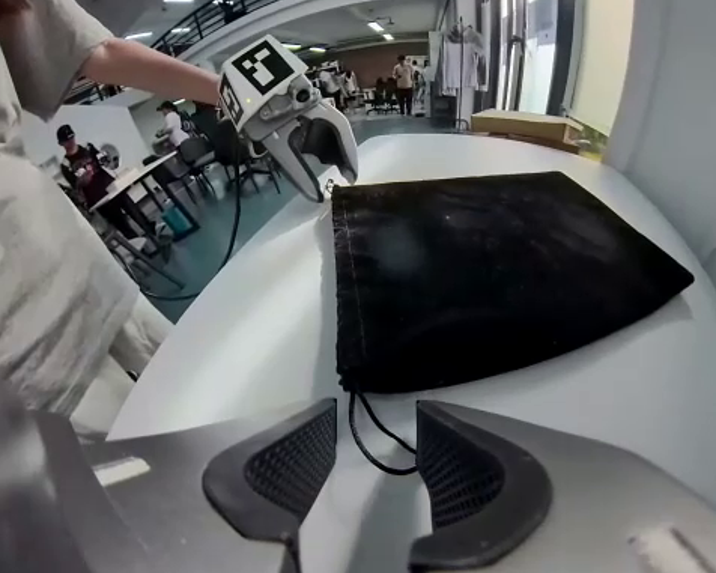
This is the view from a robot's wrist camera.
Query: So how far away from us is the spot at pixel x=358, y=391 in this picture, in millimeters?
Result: The depth is 120mm.
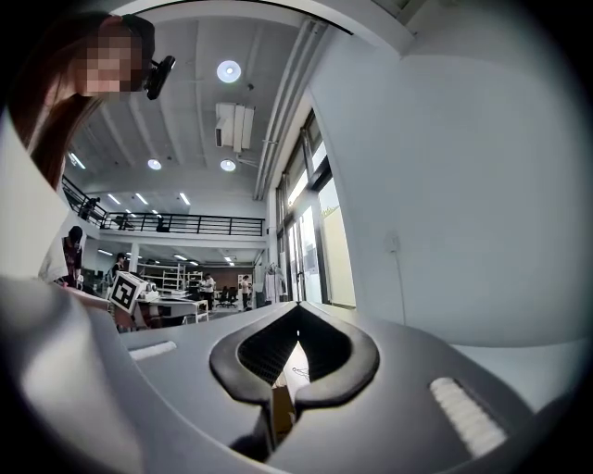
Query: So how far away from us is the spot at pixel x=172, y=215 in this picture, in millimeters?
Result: The depth is 5005mm.
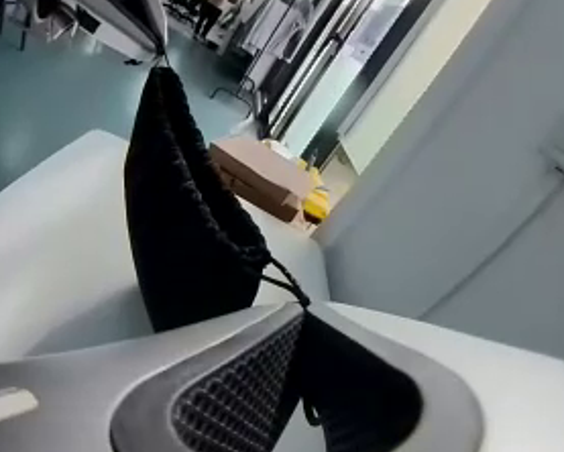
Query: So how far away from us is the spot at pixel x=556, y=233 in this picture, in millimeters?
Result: The depth is 339mm.
